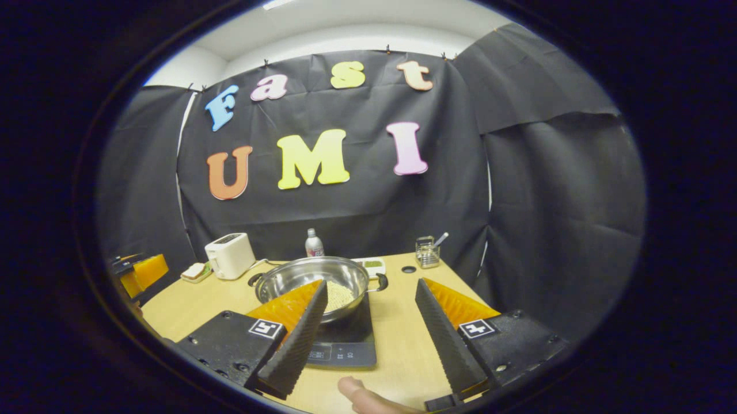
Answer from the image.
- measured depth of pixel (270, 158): 826 mm
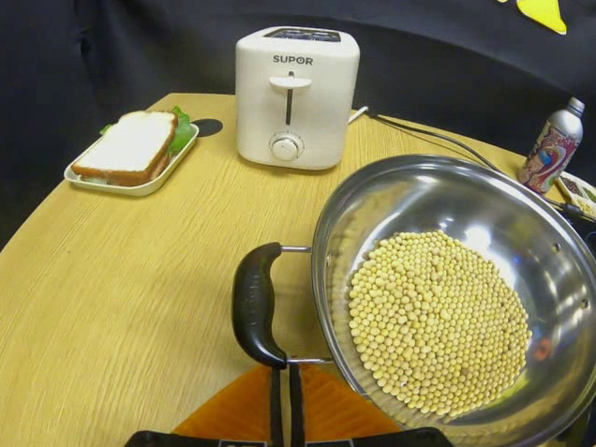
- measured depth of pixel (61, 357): 150 mm
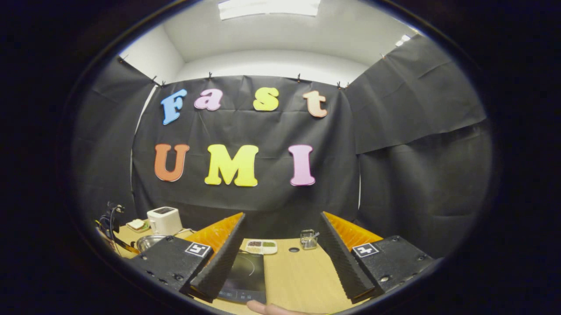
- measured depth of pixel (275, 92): 1043 mm
